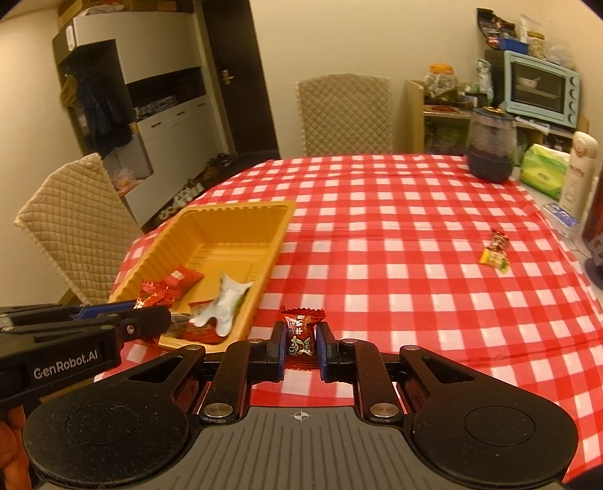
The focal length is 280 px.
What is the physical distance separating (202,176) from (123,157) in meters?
0.920

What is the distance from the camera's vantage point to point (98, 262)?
2.700 ft

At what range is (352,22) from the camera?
107.8cm

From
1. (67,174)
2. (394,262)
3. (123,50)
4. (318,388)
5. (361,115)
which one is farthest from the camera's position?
(123,50)

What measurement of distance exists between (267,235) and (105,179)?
843mm

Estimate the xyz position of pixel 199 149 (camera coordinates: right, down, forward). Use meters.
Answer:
(-1.095, -1.043, 2.796)

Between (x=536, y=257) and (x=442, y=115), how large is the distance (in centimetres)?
83.9

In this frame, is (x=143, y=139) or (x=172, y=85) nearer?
(x=143, y=139)

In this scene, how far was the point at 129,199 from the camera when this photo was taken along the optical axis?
192.0 centimetres

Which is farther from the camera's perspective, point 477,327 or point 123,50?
point 123,50

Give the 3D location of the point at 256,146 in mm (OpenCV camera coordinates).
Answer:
(-553, -1220, 3311)

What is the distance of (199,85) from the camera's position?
272.9 cm

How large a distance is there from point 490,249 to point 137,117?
103.88 inches

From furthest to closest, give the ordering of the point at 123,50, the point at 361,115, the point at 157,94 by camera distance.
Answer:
the point at 157,94
the point at 123,50
the point at 361,115

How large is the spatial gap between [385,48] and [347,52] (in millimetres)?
198

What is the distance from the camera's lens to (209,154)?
2998 millimetres

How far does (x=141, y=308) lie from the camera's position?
14.9cm

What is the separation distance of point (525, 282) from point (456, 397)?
0.375 m

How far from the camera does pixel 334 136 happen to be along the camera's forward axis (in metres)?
1.248

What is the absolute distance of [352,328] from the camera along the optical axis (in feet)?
1.011

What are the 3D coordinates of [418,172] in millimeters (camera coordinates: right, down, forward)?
(271, -171, 602)

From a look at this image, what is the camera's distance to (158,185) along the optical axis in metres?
2.238

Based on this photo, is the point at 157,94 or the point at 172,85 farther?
the point at 172,85
